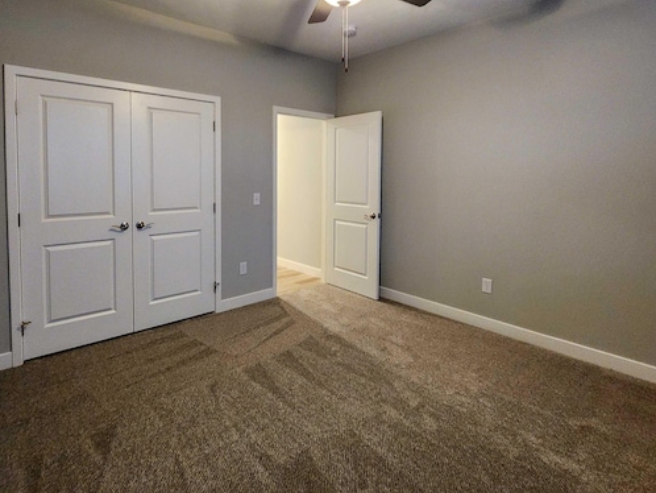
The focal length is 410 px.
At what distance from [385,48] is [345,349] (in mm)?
3024

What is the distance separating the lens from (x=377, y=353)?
312 cm

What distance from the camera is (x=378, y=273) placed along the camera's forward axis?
14.8 ft

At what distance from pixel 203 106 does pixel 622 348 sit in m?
3.76

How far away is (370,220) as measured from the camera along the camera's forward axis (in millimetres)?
4458

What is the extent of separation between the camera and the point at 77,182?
2946 mm

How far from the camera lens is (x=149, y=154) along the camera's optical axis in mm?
3330

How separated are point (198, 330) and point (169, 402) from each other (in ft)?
3.82

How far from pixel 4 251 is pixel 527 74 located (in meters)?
4.02

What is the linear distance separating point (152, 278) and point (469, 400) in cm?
261

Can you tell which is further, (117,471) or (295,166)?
(295,166)

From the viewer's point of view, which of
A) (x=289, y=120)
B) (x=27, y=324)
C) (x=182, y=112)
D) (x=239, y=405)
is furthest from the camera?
(x=289, y=120)

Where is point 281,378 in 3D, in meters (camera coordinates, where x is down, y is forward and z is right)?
(0.86, 2.68, -0.31)

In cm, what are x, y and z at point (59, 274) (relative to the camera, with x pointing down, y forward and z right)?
(21, 293, -197)

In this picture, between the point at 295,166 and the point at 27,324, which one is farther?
the point at 295,166

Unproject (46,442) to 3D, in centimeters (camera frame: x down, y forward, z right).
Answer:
(97, 196, -139)

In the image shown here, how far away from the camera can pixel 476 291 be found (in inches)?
150

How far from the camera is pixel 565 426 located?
89.9 inches

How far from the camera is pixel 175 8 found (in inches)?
125

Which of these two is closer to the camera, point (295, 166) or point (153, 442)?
point (153, 442)

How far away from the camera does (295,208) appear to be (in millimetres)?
5916

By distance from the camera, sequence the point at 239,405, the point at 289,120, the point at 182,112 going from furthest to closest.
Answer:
1. the point at 289,120
2. the point at 182,112
3. the point at 239,405

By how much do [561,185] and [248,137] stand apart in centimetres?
272
